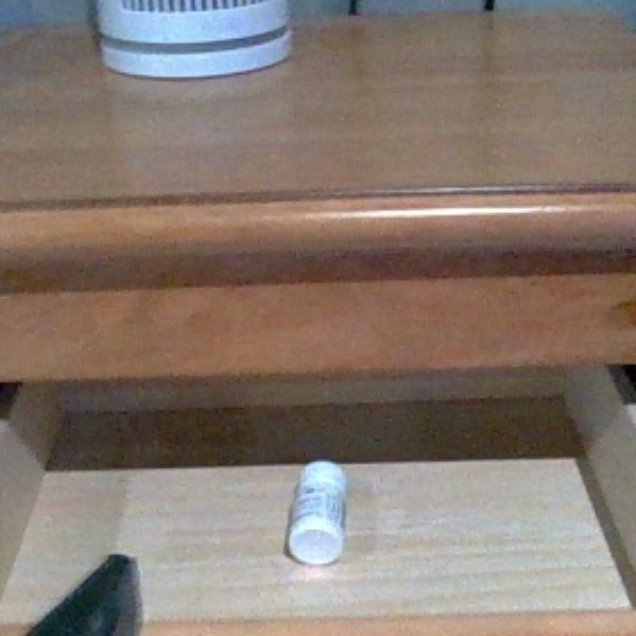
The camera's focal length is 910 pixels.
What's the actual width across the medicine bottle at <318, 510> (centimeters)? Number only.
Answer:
3.0
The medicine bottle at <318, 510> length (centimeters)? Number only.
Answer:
6.2
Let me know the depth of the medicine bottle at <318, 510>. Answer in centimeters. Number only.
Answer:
48.5
